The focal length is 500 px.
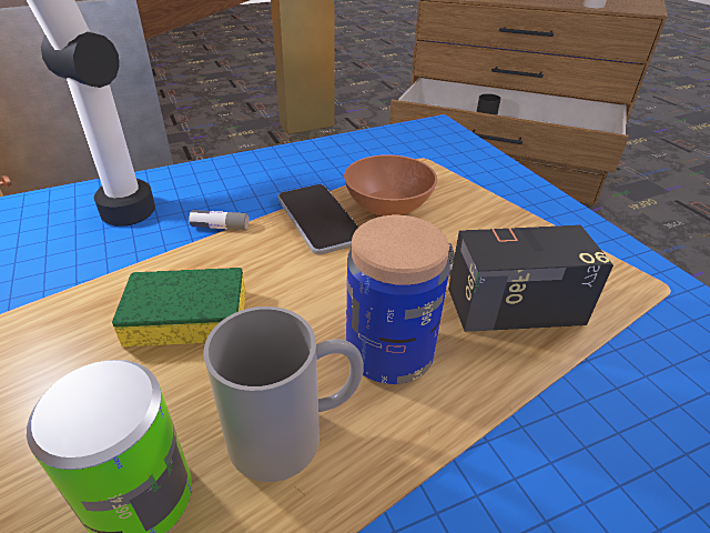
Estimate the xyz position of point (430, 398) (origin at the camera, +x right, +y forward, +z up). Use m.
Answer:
(0.064, 0.425, -0.111)

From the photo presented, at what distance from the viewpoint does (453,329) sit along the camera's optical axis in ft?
1.60

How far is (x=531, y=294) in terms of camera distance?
0.46m

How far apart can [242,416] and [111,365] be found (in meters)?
0.09

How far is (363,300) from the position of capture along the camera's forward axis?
0.38m

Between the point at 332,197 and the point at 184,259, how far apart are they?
0.684ft

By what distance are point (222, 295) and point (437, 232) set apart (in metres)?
0.21

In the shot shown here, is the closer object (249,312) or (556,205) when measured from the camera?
(249,312)

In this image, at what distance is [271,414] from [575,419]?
256mm

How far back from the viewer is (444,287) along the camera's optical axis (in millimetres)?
384

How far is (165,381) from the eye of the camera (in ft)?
1.41

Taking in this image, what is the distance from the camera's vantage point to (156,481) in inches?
11.68

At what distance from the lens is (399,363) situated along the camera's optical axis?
411mm

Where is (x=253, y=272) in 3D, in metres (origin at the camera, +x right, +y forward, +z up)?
(-0.112, 0.548, -0.007)

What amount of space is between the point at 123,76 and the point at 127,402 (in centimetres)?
146.3

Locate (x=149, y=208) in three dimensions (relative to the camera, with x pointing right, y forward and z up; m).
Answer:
(-0.264, 0.626, 0.075)

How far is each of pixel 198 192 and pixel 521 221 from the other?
1.415 ft

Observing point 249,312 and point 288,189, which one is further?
point 288,189

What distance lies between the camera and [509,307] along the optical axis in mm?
470

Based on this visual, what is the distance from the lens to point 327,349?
1.124 ft
